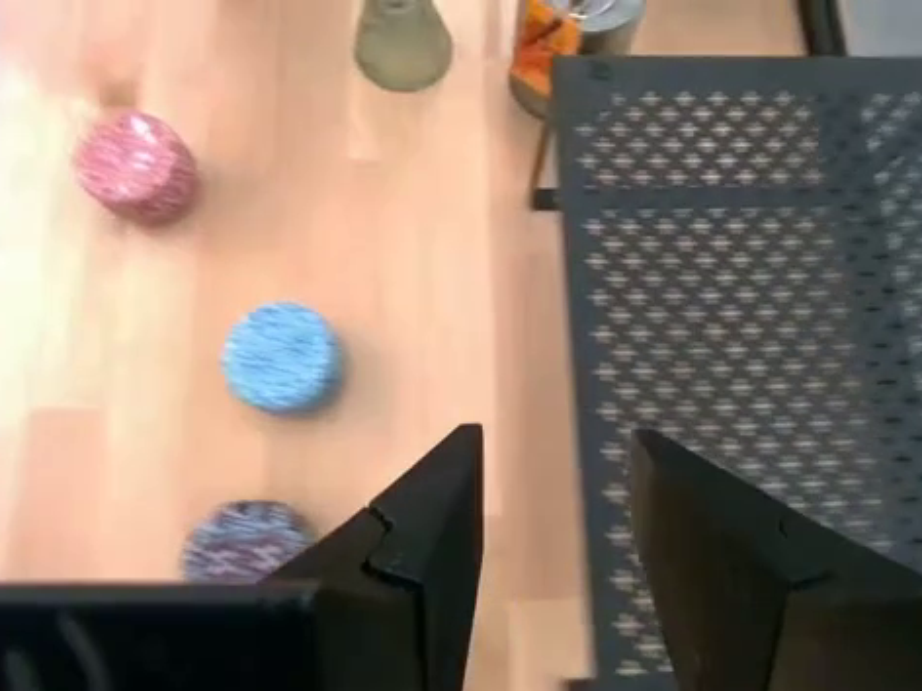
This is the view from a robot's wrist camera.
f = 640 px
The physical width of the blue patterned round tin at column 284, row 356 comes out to 6.6 cm.
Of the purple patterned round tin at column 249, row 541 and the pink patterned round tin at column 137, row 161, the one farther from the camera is the pink patterned round tin.
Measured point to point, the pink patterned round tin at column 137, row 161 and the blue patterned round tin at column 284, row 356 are 15.3 cm apart.
